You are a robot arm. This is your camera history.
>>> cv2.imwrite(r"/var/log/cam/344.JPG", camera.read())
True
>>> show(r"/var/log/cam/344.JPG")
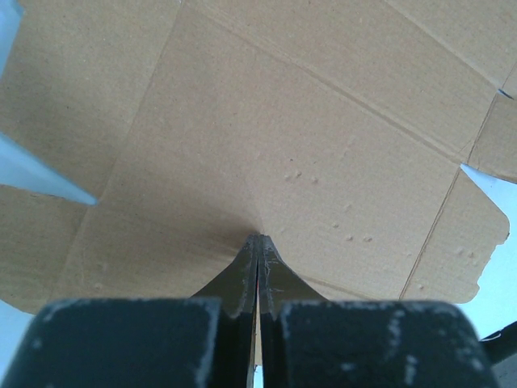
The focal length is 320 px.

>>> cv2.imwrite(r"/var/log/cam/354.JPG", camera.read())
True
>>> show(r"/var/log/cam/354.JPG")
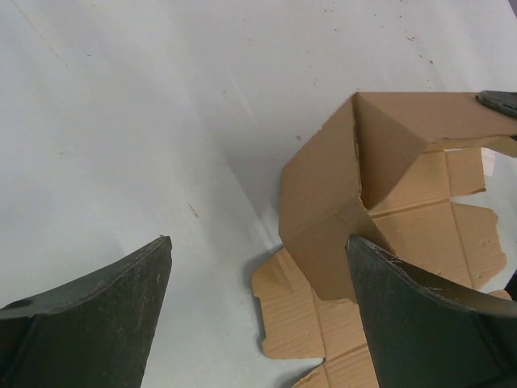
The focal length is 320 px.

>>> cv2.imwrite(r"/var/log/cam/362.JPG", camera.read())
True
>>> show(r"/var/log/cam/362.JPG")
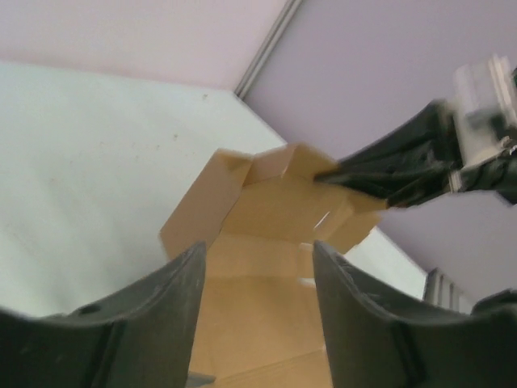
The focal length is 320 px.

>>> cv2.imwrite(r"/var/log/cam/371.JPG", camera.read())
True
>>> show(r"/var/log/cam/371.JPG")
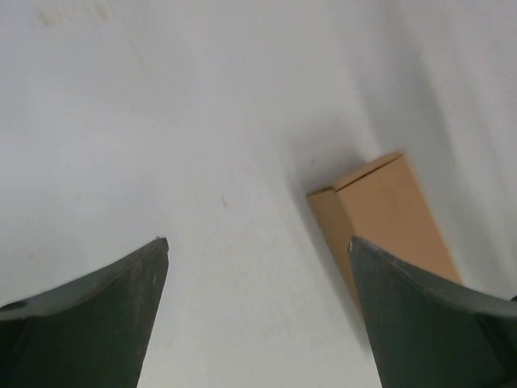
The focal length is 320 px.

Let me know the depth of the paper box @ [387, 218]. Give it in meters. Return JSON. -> {"estimate_m": 0.281}
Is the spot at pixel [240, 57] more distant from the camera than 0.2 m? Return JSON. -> {"estimate": true}
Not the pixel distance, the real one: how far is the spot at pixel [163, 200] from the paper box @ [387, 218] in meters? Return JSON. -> {"estimate_m": 0.196}
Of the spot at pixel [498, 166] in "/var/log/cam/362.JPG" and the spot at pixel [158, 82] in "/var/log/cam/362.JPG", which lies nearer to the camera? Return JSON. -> {"estimate": "spot at pixel [498, 166] in \"/var/log/cam/362.JPG\""}
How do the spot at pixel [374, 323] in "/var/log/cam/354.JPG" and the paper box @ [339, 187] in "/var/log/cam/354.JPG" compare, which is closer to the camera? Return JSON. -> {"estimate": "spot at pixel [374, 323] in \"/var/log/cam/354.JPG\""}
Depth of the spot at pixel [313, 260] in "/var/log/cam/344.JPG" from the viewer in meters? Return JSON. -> {"estimate_m": 0.162}
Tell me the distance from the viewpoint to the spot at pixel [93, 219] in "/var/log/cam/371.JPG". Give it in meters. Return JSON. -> {"estimate_m": 0.241}
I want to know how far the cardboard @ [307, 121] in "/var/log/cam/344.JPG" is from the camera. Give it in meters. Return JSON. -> {"estimate_m": 0.148}
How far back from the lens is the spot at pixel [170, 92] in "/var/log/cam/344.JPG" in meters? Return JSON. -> {"estimate_m": 0.129}
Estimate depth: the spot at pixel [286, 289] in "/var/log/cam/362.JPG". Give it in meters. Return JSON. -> {"estimate_m": 0.414}
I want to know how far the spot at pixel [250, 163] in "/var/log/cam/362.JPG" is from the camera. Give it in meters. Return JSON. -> {"estimate_m": 0.287}
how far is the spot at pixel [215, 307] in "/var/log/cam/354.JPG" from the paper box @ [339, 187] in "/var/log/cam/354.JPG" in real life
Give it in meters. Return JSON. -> {"estimate_m": 0.105}
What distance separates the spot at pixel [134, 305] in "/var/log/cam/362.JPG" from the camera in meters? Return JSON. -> {"estimate_m": 0.079}
